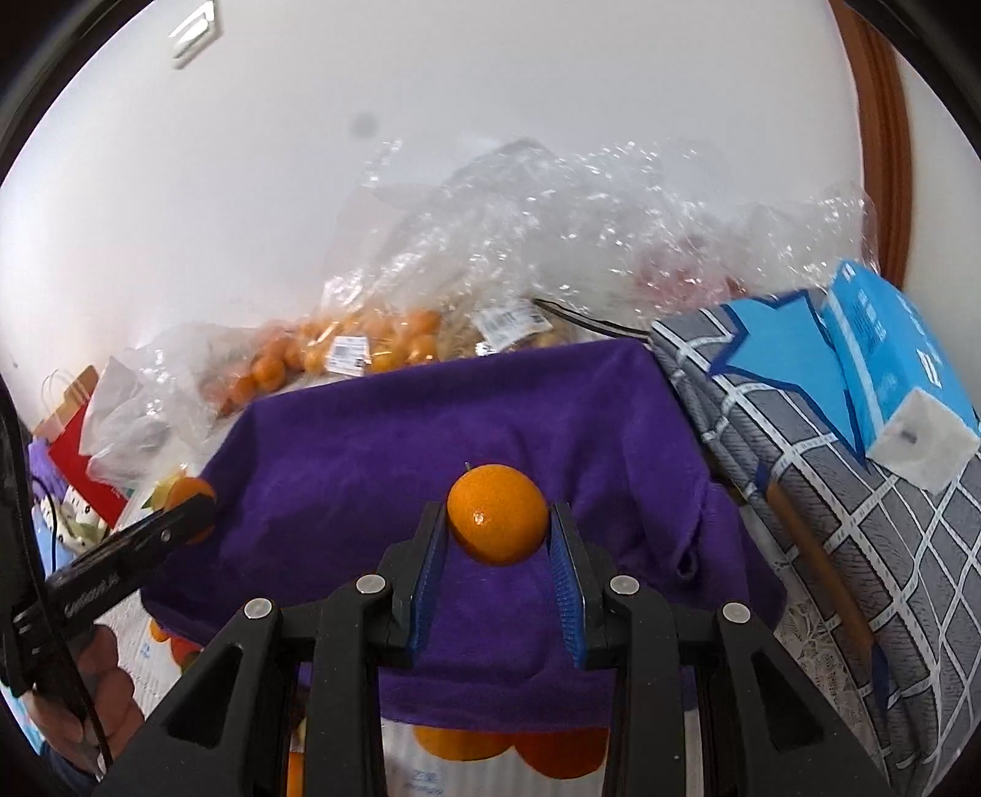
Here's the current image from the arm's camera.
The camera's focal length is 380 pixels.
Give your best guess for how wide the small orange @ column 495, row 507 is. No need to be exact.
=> roughly 3cm
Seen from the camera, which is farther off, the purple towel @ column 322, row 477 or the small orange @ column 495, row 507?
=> the purple towel
